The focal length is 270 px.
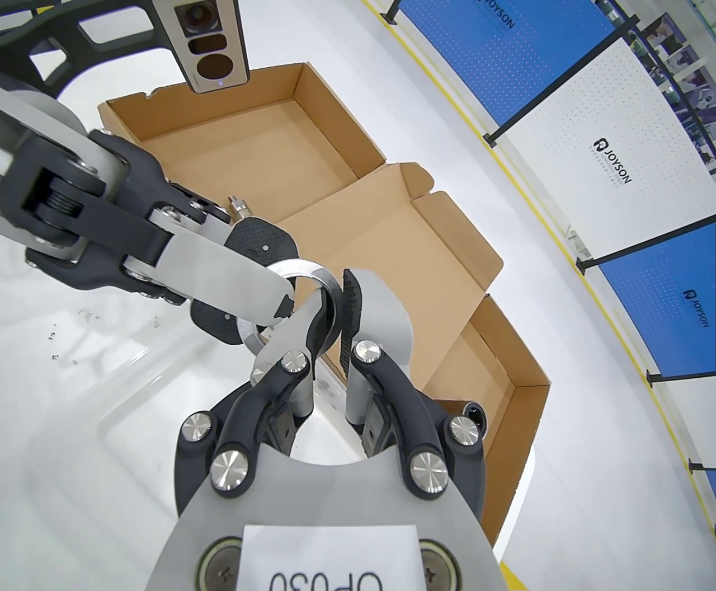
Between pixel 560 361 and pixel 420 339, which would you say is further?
pixel 560 361

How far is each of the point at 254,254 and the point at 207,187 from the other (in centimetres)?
25.6

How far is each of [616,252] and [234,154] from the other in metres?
3.14

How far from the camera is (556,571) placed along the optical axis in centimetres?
125.0

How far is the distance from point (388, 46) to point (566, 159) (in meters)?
1.71

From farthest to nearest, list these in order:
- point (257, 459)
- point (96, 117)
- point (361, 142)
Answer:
point (361, 142), point (96, 117), point (257, 459)

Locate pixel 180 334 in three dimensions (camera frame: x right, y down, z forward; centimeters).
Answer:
(-17.0, 4.8, 29.7)

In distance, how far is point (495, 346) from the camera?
0.49 m

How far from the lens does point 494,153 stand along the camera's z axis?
224.3 cm

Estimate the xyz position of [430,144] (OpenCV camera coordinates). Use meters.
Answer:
(0.651, -1.021, 1.847)

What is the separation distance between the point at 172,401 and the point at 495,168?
2656mm

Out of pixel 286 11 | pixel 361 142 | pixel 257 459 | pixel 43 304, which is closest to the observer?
pixel 257 459

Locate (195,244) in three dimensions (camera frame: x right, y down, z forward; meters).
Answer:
(-0.046, -0.014, 0.088)

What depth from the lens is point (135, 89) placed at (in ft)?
1.18

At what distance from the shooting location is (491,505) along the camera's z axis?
363mm

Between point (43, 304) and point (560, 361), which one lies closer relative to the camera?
point (43, 304)

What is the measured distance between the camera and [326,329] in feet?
0.40

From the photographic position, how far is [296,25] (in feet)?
5.35

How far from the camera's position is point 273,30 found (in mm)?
1534

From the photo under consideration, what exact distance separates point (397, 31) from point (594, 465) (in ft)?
11.77

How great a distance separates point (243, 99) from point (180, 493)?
1.604 feet

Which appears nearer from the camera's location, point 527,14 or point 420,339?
point 420,339

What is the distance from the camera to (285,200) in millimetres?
406
